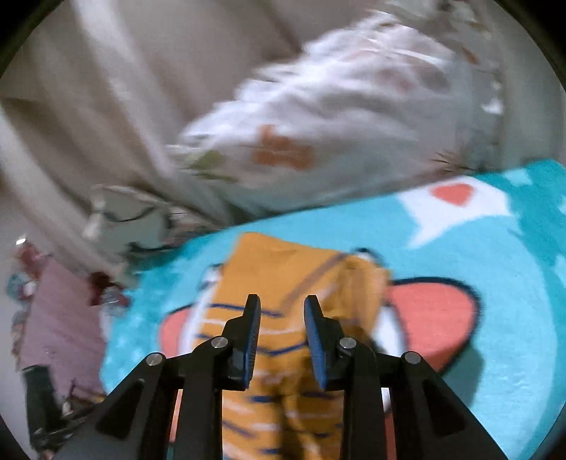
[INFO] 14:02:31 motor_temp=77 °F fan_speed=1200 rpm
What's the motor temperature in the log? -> 77 °F
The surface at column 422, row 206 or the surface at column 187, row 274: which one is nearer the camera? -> The surface at column 422, row 206
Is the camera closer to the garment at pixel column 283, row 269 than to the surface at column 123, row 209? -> Yes
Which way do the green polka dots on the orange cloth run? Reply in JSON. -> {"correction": "The orange cloth has dark and light stripes, not green polka dots."}
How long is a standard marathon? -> About 42.2 km (26.2 miles)
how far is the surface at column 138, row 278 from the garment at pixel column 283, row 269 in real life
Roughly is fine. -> 60 cm
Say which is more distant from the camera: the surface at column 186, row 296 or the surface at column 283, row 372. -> The surface at column 186, row 296
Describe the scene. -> A black two-fingered gripper is positioned over a striped orange cloth lying on a bright turquoise patterned sheet. Behind it are a crinkled clear plastic bag and pale grey draped fabric, with some blurry clutter at the left.
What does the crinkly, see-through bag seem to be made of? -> Thin clear plastic
